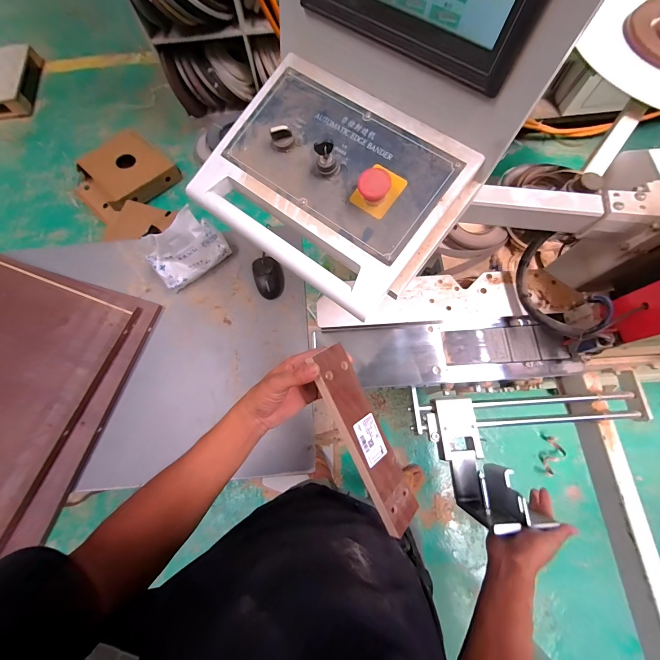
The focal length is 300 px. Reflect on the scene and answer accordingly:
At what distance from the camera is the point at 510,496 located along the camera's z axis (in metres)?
0.549

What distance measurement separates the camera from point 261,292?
2.289ft

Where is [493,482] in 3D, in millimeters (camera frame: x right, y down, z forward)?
(318, 298, 577)

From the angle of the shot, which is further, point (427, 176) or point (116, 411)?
point (116, 411)

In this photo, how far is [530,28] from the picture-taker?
272 mm

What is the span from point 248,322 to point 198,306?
0.132 metres

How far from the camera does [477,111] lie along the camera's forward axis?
335 mm

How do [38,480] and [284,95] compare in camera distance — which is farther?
[38,480]

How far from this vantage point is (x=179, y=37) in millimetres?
1511

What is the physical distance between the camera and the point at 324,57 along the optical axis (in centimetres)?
40.1

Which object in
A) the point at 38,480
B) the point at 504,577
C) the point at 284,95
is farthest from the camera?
the point at 38,480

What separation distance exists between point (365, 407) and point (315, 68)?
1.574 ft

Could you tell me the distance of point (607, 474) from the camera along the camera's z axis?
27.78 inches

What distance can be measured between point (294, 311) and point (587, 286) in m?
0.679

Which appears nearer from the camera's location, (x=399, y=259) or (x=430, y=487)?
(x=399, y=259)

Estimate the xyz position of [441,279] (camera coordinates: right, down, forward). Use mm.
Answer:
(254, -116, 675)

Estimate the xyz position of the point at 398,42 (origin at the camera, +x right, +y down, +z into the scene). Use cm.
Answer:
(7.9, -33.1, 34.0)

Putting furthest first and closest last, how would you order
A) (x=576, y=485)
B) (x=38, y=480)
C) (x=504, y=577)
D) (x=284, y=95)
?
(x=576, y=485) > (x=38, y=480) > (x=504, y=577) > (x=284, y=95)

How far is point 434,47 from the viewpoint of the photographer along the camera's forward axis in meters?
0.323

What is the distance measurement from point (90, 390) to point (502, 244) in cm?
127.0

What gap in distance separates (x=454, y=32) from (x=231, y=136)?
0.953 ft

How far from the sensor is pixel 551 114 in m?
1.765

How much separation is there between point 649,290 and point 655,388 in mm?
1490
